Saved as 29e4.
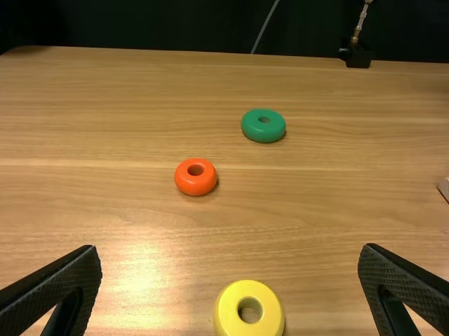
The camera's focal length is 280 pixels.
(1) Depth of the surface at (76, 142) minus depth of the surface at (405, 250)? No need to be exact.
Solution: 89 millimeters
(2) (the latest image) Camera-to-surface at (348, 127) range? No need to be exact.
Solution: 385 millimeters
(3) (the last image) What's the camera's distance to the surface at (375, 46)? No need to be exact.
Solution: 642 millimeters
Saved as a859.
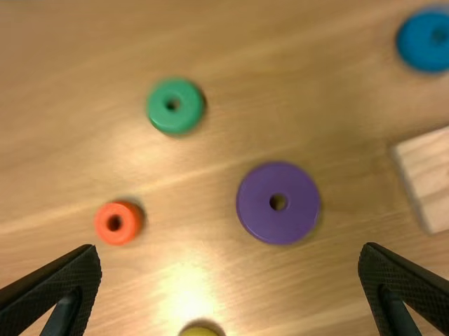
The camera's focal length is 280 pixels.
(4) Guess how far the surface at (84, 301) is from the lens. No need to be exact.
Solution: 72 millimeters
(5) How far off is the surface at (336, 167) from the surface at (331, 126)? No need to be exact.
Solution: 38 millimeters
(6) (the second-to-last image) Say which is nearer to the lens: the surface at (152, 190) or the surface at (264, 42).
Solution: the surface at (152, 190)
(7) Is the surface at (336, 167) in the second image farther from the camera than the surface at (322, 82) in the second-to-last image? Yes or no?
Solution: no
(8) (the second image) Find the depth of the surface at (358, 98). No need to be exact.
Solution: 260 millimeters
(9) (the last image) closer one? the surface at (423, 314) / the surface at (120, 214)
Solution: the surface at (423, 314)
